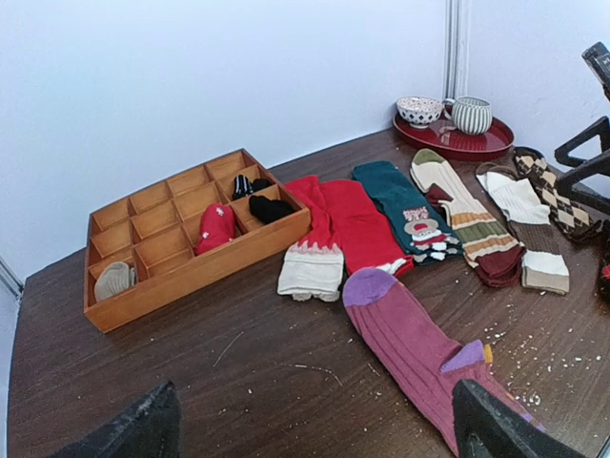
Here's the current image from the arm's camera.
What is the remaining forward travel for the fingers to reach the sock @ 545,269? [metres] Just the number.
0.250

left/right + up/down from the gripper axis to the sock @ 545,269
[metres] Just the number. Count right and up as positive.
(0.312, -0.103)

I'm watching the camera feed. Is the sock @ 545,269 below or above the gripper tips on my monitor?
above

